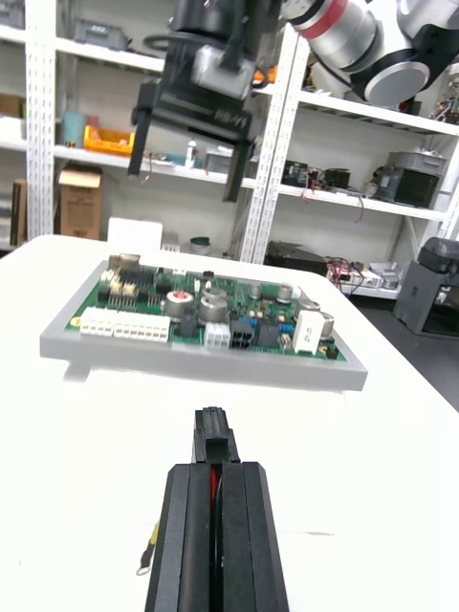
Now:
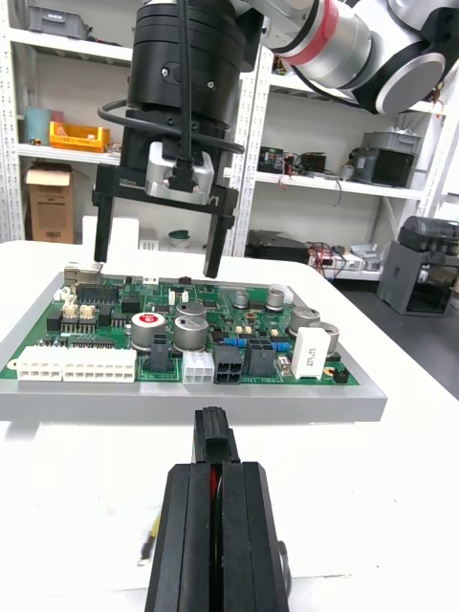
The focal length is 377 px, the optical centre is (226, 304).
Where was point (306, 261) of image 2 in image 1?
[324, 274]
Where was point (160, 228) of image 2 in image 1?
[182, 233]
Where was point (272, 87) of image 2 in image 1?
[300, 103]
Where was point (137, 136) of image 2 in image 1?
moved
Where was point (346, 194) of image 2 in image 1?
[368, 211]
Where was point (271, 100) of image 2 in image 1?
[299, 116]
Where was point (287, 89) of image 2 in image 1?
[315, 106]
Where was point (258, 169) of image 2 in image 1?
[282, 182]
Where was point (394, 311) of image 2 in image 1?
[409, 330]
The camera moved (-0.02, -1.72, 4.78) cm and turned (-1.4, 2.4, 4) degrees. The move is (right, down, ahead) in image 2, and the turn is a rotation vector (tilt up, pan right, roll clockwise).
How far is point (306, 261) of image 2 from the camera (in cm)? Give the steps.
In image 1: (324, 274)
Lens distortion: small
With the camera's turn undone = (324, 274) rotated by (1.4, -2.4, -4) degrees = (305, 259)
Disparity in y = 259 - 261 = -2 px, too small to triangulate
Depth ~ 276.3 cm
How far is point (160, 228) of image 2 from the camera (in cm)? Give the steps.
In image 1: (182, 233)
Lens distortion: small
With the camera's turn undone = (182, 233) rotated by (1.4, -2.4, -4) degrees = (160, 227)
Disparity in y = 227 - 228 = -1 px, too small to triangulate
Depth ~ 291.6 cm
